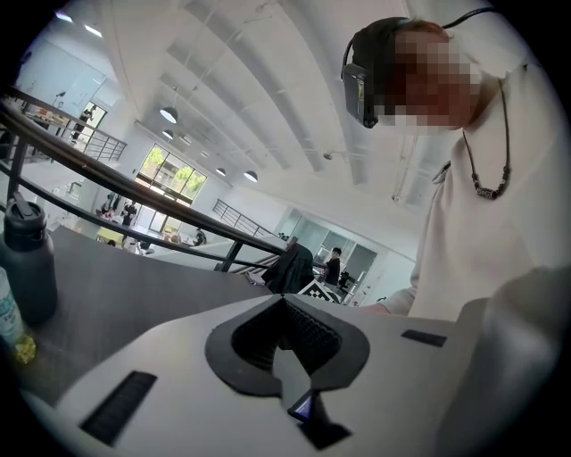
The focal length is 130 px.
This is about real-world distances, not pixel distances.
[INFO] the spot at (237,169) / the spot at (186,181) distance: 9 ft
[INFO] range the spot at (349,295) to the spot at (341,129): 15 ft
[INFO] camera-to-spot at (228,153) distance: 18 ft
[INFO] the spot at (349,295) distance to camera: 13 ft
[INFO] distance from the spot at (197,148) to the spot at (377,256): 26 ft
